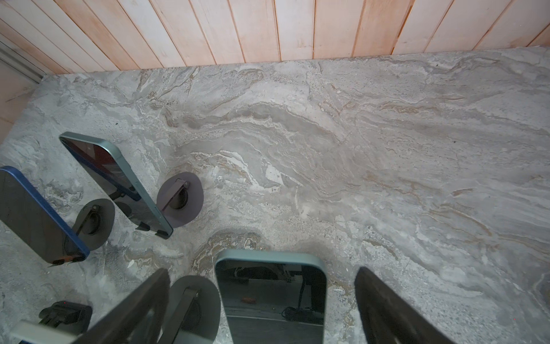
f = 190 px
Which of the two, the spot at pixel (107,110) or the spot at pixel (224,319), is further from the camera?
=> the spot at pixel (107,110)
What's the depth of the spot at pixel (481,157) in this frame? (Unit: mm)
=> 247 millimetres
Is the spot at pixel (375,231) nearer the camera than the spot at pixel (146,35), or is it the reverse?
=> the spot at pixel (375,231)
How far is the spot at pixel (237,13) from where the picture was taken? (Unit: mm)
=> 323 millimetres
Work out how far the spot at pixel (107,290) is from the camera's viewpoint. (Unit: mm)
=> 290 millimetres
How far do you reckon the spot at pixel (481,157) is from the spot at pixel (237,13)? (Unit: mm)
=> 406 millimetres
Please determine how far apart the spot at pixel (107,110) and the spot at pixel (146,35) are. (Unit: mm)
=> 176 millimetres
